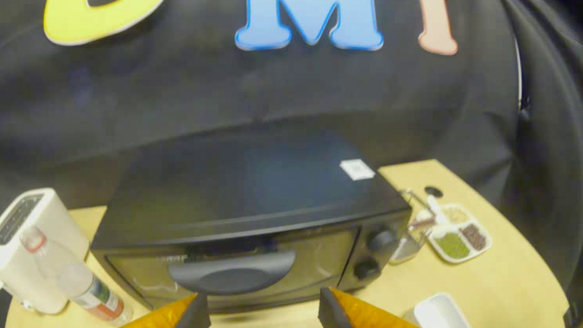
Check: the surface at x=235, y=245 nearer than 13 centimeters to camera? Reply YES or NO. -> NO
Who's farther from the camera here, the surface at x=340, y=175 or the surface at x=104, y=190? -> The surface at x=104, y=190 lies farther out.
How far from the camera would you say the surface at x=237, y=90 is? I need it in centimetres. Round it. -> It's 52 centimeters away.
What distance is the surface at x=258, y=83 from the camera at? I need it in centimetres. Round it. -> Approximately 52 centimeters.
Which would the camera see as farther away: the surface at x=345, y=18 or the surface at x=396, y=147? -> The surface at x=396, y=147 is the more distant one.
